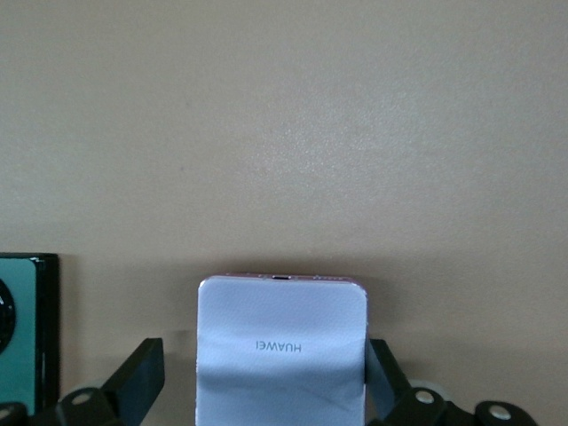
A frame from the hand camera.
[request] left or right of the jaws: the dark green phone located at (22, 333)
[reply] Left.
